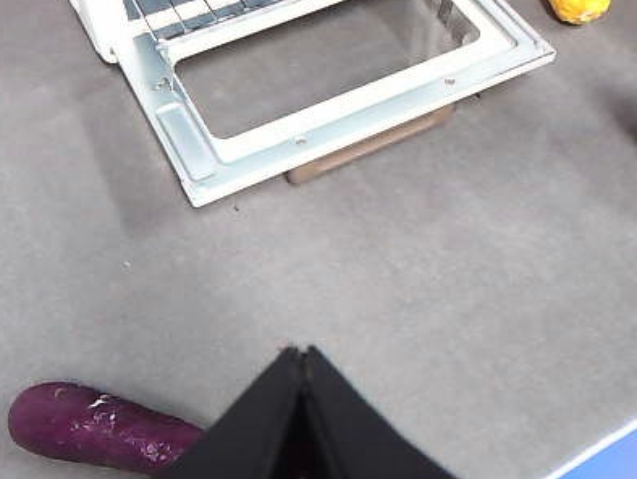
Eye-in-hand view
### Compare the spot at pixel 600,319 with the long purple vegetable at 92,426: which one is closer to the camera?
the long purple vegetable at 92,426

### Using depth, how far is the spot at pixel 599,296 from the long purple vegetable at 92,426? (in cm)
33.3 centimetres

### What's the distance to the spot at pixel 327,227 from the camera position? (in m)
0.521 metres

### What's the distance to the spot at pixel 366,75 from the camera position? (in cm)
59.0 centimetres

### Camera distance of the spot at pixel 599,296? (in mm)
501 millimetres

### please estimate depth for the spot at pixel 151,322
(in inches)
18.9 inches

